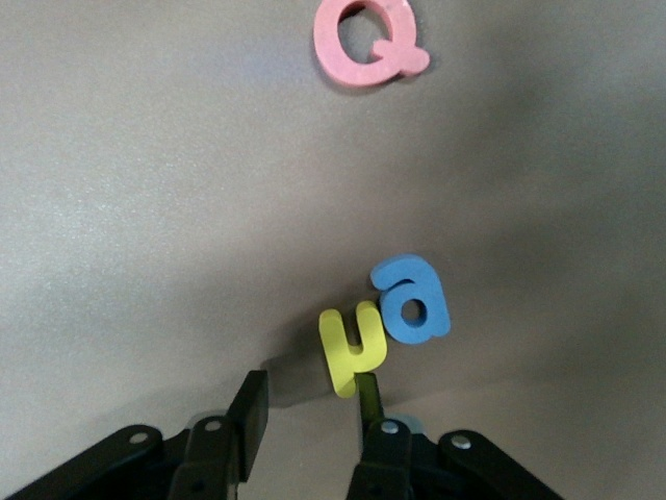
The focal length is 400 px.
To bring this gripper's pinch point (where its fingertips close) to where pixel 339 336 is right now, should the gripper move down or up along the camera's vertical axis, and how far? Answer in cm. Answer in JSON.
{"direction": "up", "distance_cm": 3.1}

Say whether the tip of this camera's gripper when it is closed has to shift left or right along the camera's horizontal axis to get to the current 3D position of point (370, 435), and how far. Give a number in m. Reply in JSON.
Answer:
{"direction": "right", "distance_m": 0.020}

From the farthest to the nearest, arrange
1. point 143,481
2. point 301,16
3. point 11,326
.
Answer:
point 11,326 > point 301,16 > point 143,481

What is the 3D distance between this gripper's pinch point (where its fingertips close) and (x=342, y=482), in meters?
0.040

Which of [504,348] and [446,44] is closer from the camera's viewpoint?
[446,44]

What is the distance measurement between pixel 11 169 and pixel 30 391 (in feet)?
0.288

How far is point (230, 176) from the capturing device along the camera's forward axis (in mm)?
144

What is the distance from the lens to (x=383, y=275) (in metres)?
0.147

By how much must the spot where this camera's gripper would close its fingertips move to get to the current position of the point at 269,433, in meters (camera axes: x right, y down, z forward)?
(-0.018, 0.012, 0.003)

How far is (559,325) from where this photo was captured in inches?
6.26

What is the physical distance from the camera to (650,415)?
16.8 centimetres

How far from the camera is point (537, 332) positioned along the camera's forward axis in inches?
6.28

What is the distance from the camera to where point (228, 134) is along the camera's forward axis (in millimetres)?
142

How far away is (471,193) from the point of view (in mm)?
147

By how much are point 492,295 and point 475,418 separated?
0.054 m

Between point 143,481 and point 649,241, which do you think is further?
point 649,241

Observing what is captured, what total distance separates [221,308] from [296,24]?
10.5 centimetres

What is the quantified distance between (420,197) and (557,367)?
9.0 centimetres

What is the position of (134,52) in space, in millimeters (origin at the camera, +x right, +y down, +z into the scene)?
(-68, -68, 135)

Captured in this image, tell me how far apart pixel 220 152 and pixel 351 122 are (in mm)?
48

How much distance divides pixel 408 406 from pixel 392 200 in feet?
0.278

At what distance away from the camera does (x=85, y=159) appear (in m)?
0.142

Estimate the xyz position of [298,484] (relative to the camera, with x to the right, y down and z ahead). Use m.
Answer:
(-0.016, 0.099, 0.173)

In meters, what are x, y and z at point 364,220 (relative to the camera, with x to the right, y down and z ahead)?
(0.010, -0.013, 0.149)

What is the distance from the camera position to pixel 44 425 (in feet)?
0.540

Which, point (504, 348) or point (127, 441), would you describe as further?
point (504, 348)

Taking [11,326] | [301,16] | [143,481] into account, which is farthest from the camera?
[11,326]
